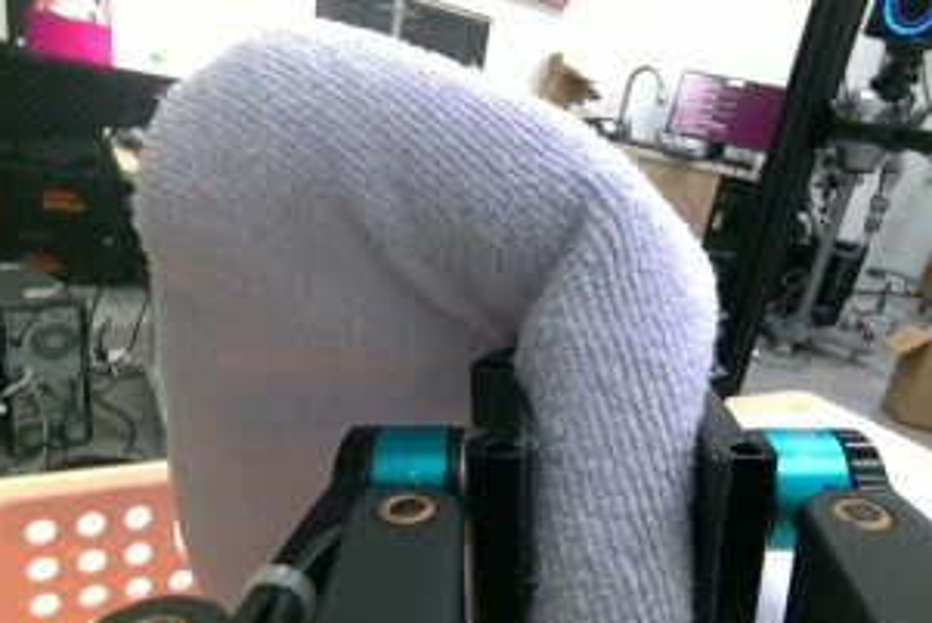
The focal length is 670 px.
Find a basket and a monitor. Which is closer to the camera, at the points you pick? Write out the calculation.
Basket: pixel (63, 550), depth ≈ 24.3 cm
Monitor: pixel (726, 116), depth ≈ 377.1 cm
Comparison: 24.3 < 377.1
Closer to the camera: basket
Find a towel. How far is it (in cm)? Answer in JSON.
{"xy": [397, 224], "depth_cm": 8.9}
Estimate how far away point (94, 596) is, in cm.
25.4
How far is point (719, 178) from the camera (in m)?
3.703
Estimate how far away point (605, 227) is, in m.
0.085
